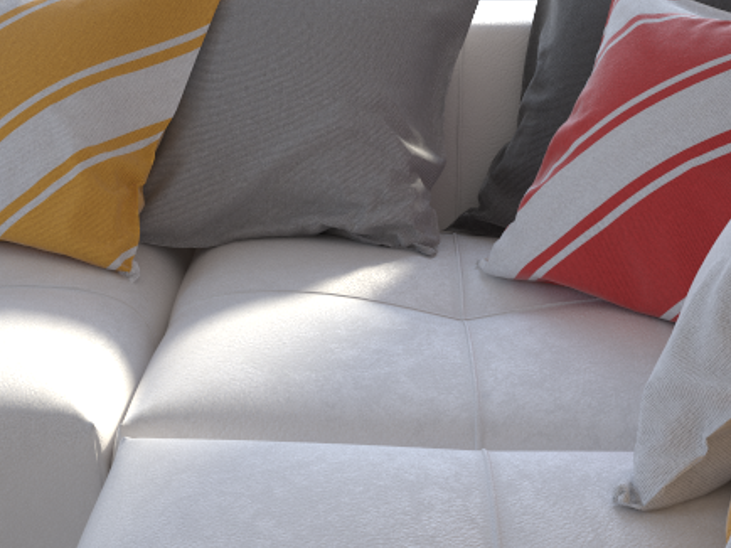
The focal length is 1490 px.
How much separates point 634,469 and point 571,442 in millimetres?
235

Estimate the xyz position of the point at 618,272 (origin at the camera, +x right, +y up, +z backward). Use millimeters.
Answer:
(326, 2, -1952)

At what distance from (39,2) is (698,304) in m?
1.21

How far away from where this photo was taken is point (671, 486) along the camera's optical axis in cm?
140

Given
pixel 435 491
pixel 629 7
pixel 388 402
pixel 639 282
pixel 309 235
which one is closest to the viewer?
pixel 435 491

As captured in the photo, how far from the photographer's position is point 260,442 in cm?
157

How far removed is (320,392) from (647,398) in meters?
0.42

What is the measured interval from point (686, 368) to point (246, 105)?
3.23 feet

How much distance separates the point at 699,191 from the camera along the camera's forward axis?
1870 mm

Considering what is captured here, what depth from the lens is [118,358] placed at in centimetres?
187

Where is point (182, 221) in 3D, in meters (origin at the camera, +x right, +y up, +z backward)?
(-0.28, 0.08, -2.24)

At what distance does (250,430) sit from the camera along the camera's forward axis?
1674 mm

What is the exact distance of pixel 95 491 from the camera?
1.68 meters

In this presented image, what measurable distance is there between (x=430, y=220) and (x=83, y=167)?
523 mm

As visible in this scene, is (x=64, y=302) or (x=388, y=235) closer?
(x=64, y=302)

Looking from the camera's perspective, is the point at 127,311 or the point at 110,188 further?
the point at 110,188

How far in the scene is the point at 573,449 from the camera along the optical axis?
166cm

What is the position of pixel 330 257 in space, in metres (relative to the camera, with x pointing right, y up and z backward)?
(-0.05, 0.02, -2.16)

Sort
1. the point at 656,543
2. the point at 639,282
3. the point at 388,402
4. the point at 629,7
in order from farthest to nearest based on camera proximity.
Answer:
the point at 629,7
the point at 639,282
the point at 388,402
the point at 656,543

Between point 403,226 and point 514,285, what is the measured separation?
0.70ft

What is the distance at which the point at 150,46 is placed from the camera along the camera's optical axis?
7.29ft

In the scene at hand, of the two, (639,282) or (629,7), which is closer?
(639,282)

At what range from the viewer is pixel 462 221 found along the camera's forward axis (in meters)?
2.35
